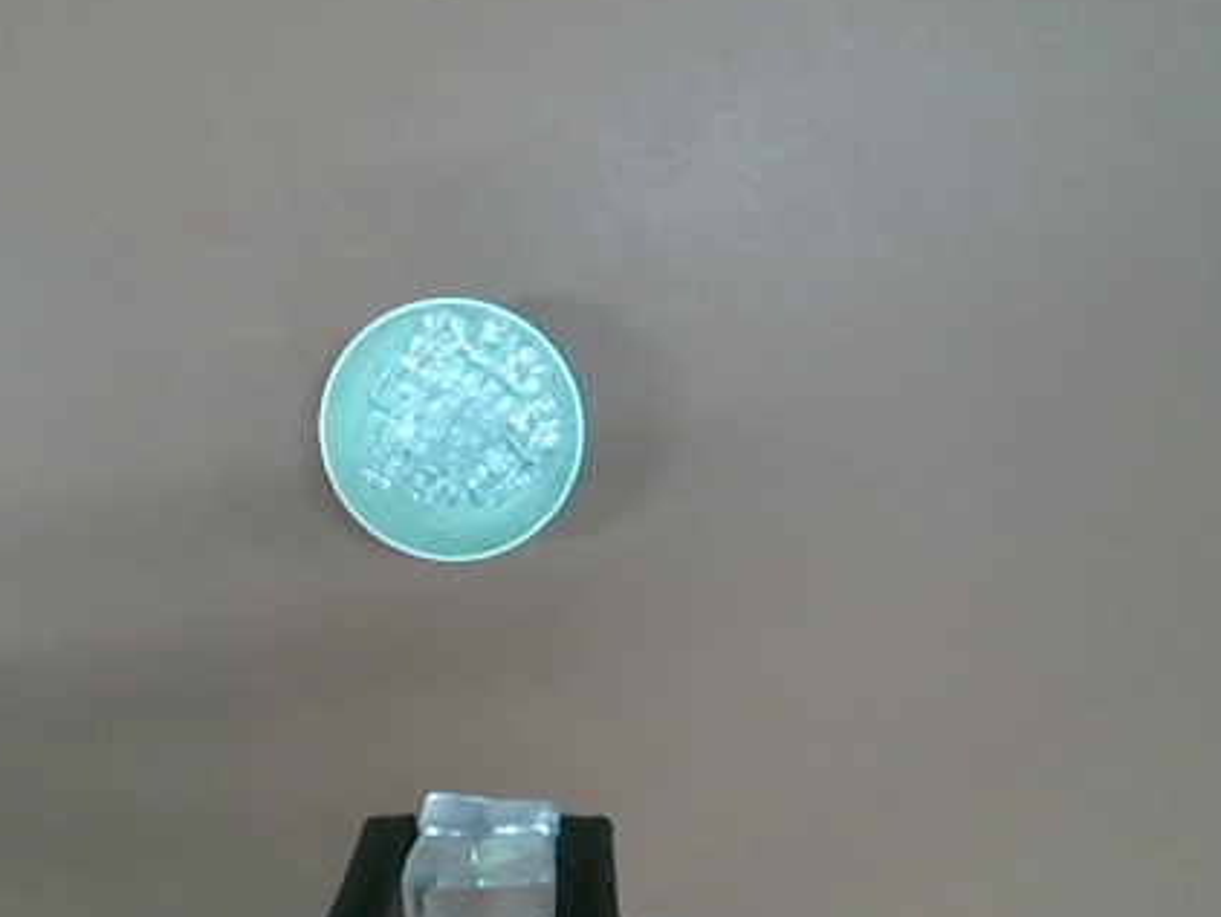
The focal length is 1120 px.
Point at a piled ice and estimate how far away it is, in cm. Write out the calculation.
Position in the image: (473, 423)
Edge pixels: (378, 406), (565, 426)
Size in pixels = sqrt((565 - 378)**2 + (426 - 406)**2) = 188 px
Physical size ~ 10.0 cm
Distance from the camera = focal length * physical size / size in pixels = 1120 * 10.0 / 188 = 59.6 cm
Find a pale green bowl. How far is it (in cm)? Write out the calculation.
Position in the image: (473, 536)
Edge pixels: (319, 429), (583, 429)
Size in pixels = 583 - 319 = 264 px
Physical size ~ 13.5 cm
Distance from the camera = focal length * physical size / size in pixels = 1120 * 13.5 / 264 = 57.3 cm
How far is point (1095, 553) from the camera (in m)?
0.615
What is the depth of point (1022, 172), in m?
0.585
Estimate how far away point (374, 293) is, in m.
0.609
